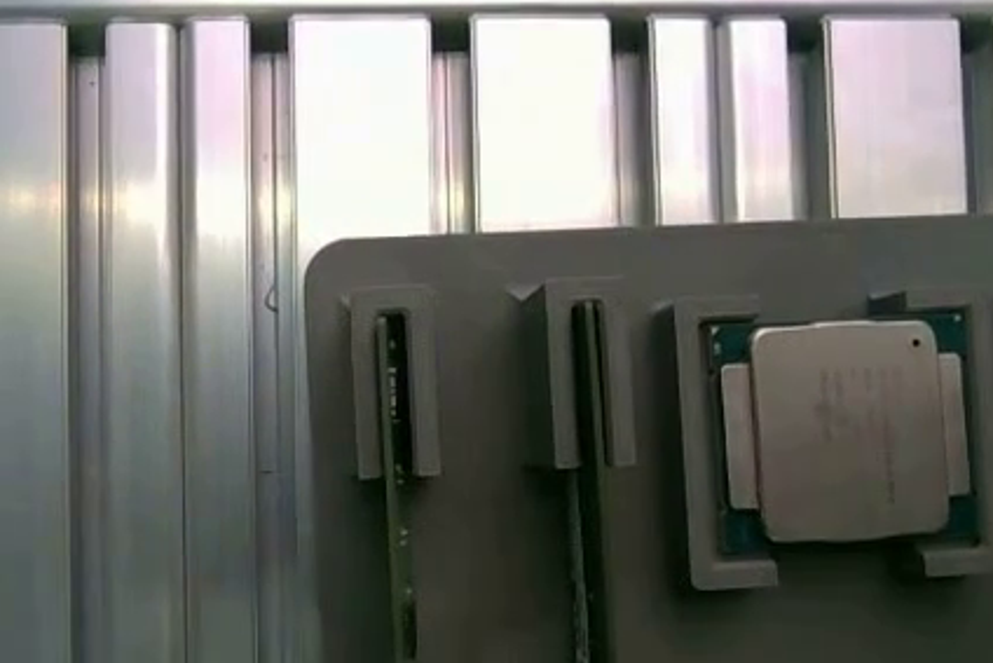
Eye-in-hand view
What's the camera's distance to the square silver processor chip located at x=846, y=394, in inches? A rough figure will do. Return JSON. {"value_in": 7}
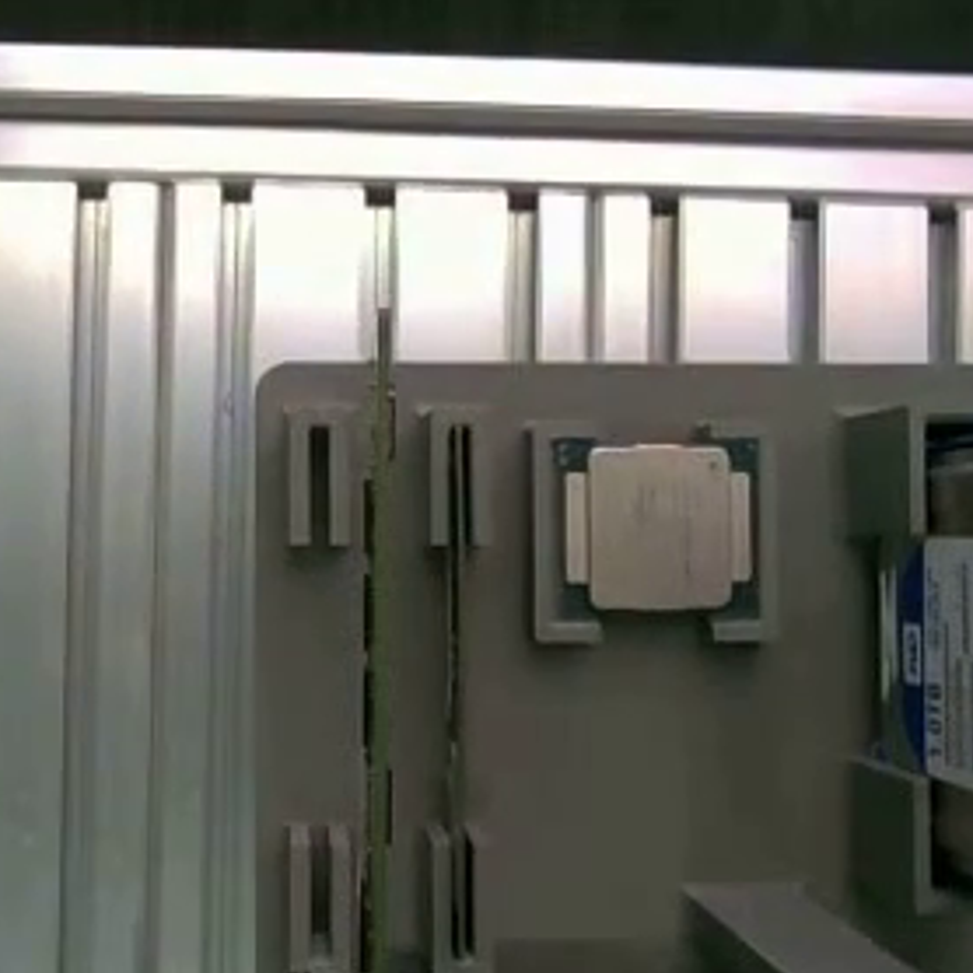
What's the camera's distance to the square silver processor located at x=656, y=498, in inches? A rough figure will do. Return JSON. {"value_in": 14}
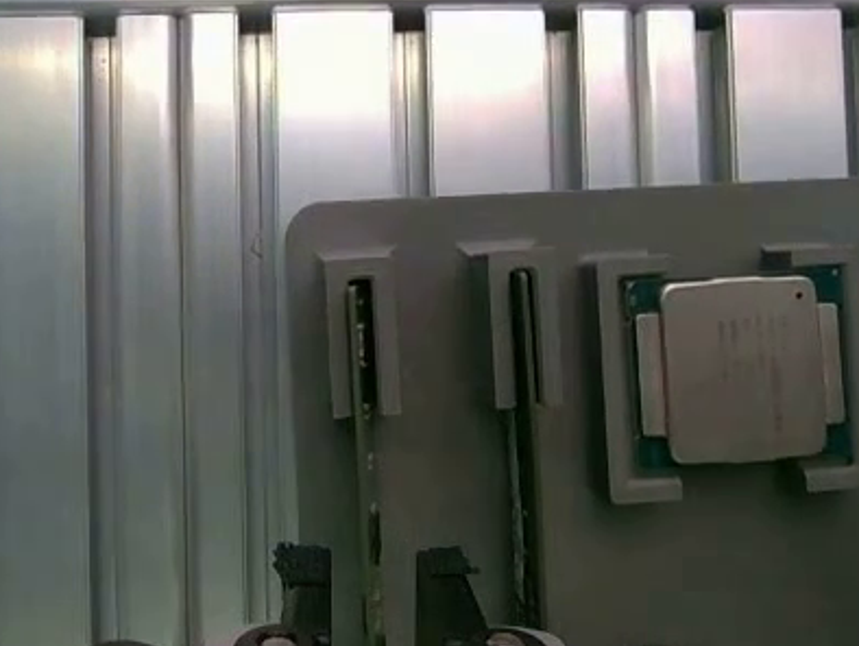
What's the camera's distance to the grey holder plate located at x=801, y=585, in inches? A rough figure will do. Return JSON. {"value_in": 8}
